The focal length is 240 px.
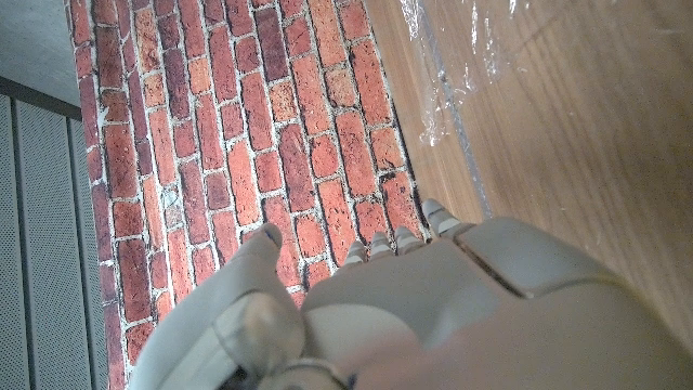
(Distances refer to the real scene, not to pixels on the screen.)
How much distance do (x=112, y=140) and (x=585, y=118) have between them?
91.6 centimetres

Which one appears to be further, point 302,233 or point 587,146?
point 302,233

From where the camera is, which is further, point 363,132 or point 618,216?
point 363,132

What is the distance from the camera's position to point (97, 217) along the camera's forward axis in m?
0.618

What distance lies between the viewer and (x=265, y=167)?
0.566 meters

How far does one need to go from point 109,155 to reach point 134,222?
0.594 feet

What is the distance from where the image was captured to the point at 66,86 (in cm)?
120.3

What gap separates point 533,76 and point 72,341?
1770 millimetres

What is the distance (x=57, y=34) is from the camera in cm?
99.3

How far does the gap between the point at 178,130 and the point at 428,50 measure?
0.621 m

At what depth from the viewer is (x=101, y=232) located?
2.012 ft

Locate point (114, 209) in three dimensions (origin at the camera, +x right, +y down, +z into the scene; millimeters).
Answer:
(-587, 20, 622)

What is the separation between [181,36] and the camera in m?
0.637

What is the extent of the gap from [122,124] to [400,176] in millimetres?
755

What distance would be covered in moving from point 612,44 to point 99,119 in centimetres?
95.0

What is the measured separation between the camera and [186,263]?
58.8 cm

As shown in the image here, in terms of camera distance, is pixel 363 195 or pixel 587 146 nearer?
pixel 587 146

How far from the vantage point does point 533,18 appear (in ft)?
0.437

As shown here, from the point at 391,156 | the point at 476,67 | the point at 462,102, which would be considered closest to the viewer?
the point at 476,67

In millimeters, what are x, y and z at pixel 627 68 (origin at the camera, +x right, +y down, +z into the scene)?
(115, -49, 97)

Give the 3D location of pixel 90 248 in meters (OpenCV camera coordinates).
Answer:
(-1.233, 0.214, 1.183)

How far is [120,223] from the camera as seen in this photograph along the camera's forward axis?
620mm

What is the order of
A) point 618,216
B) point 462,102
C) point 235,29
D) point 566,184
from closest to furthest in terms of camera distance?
point 618,216 < point 566,184 < point 462,102 < point 235,29
